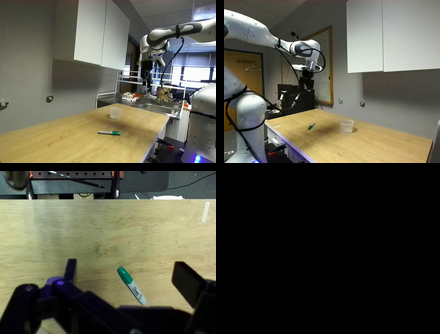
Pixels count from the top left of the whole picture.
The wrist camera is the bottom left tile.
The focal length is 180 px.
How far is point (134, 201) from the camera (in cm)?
47.4
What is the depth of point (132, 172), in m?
0.544
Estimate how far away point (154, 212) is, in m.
0.489
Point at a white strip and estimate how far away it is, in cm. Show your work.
Location: (205, 211)
Opposite edges: (203, 222), (208, 201)
Apparent span = sqrt((208 - 203)^2 + (222 - 201)^2) = 22 px
Real span ≈ 5.9 cm
Depth = focal length * real span / apparent span = 180 * 5.9 / 22 = 48.3 cm
